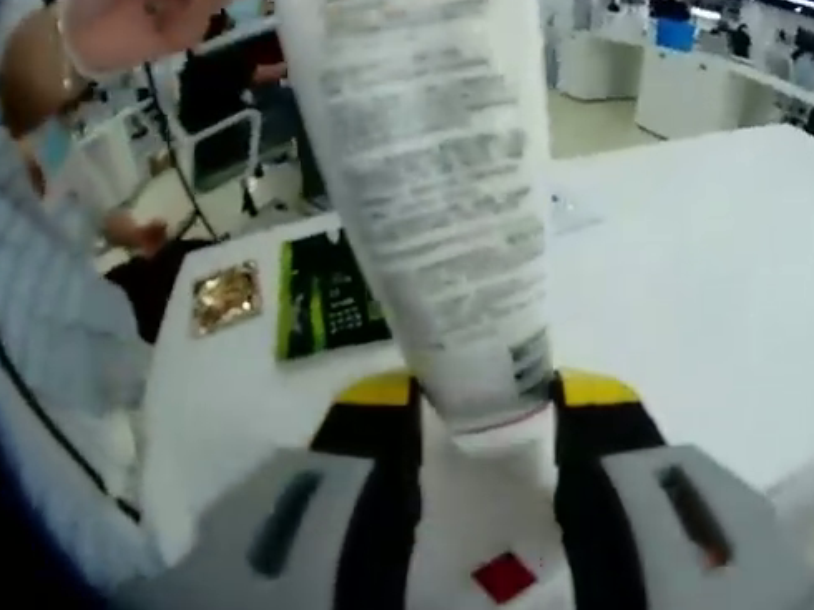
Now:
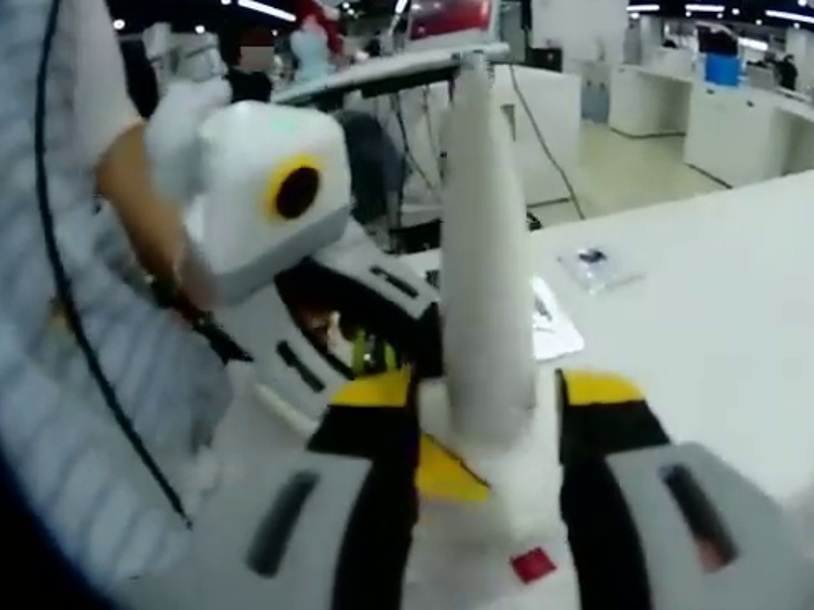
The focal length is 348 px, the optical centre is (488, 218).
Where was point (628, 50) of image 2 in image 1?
[578, 16]
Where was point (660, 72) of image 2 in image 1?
[611, 37]
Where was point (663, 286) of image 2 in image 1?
[626, 230]
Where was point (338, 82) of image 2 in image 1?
[263, 28]
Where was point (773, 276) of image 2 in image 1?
[744, 220]
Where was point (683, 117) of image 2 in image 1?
[634, 81]
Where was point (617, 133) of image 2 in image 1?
[567, 97]
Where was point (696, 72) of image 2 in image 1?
[648, 36]
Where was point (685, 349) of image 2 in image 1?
[658, 297]
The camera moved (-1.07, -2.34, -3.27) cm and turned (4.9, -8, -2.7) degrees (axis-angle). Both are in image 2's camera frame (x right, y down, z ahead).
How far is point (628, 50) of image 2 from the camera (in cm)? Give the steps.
Match in image 1: (578, 16)
Lens distortion: too large to triangulate
Depth by eye: about 322.0 cm
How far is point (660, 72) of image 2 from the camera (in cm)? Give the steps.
Match in image 1: (611, 37)
Lens distortion: too large to triangulate
Depth by eye: about 271.2 cm
